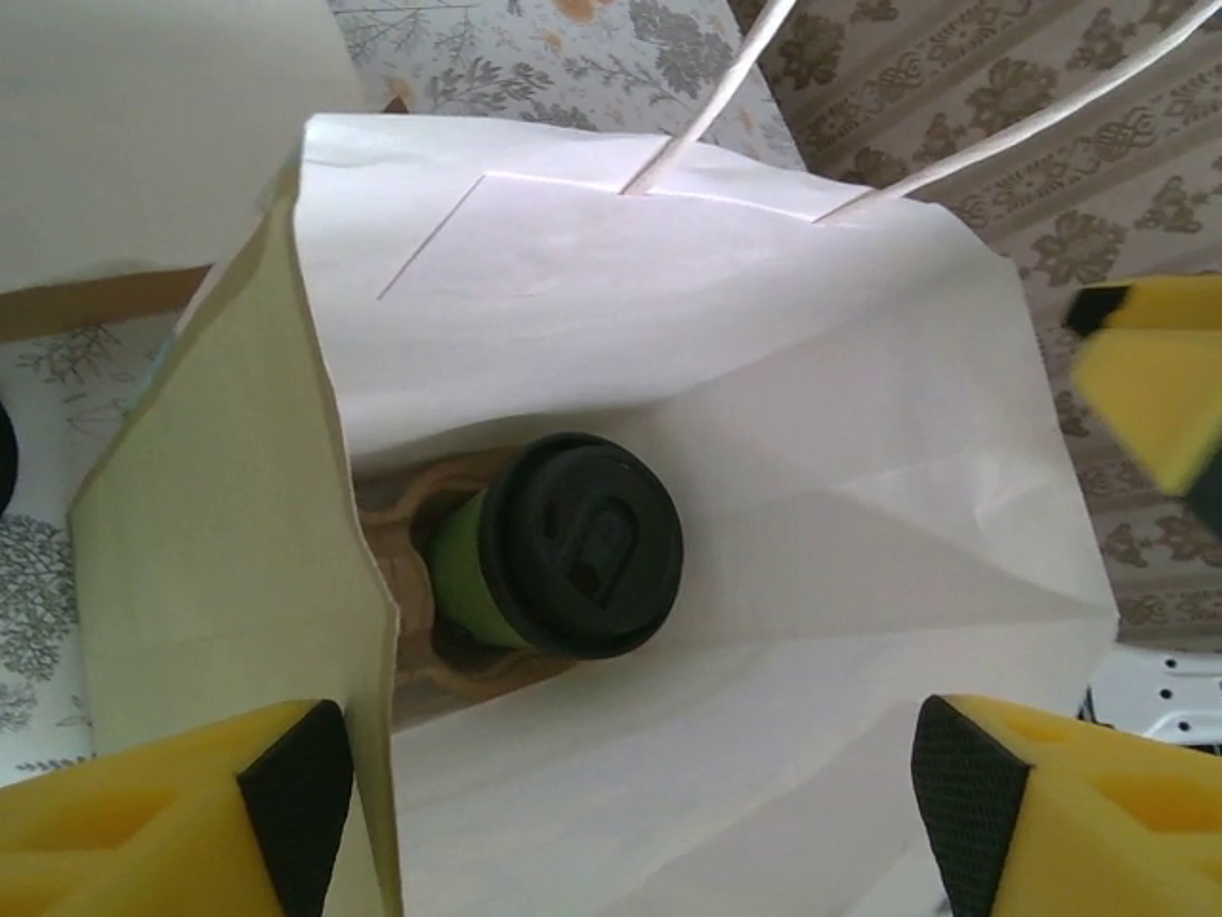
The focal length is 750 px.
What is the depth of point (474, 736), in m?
0.307
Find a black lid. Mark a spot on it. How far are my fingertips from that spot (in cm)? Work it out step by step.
Where the fingertips would meet: at (631, 732), depth ≈ 9.4 cm
Black lid: at (579, 524), depth ≈ 27.1 cm
Forward = object depth - fingertip depth = 27.1 - 9.4 = 17.7 cm
Right of the fingertips ≈ -1.6 cm
Down from the fingertips ≈ -1.1 cm
Total distance = √(forward² + right² + down²) = √(17.7² + (-1.6)² + (-1.1)²) = 17.8 cm
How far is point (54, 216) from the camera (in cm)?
25.8
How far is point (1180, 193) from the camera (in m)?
0.581
